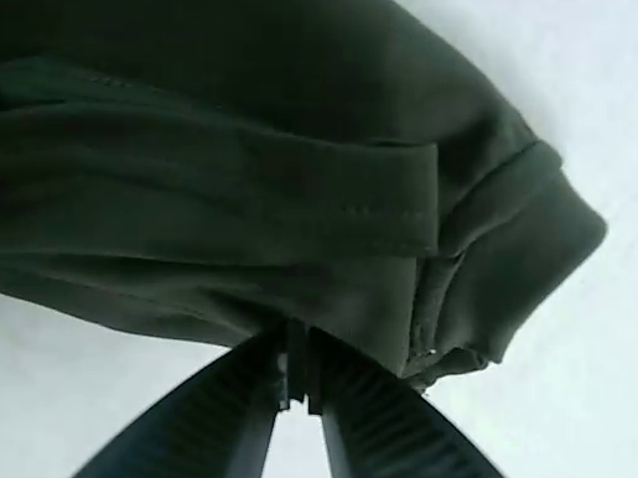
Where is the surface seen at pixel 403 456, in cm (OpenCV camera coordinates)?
(1.3, 3.5, 8.8)

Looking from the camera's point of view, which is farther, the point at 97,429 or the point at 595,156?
the point at 97,429

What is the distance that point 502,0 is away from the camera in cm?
13.2

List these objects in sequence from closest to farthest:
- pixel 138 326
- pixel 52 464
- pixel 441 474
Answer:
pixel 441 474 < pixel 138 326 < pixel 52 464

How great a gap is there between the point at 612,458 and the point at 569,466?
14 millimetres

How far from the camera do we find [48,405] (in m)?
0.19

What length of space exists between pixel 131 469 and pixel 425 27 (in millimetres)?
110

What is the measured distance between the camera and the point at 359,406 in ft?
0.33

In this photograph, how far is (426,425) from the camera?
0.10 metres

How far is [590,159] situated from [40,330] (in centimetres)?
16.8

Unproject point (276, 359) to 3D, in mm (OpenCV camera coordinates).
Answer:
(-9, 26, 120)

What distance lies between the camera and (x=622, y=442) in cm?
18.2

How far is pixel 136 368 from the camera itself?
180 mm

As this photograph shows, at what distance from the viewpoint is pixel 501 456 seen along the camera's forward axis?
0.19 metres

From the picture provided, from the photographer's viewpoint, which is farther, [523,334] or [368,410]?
[523,334]

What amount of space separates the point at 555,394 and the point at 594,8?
11.3 cm

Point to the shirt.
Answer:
(237, 173)

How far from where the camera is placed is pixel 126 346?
0.18m
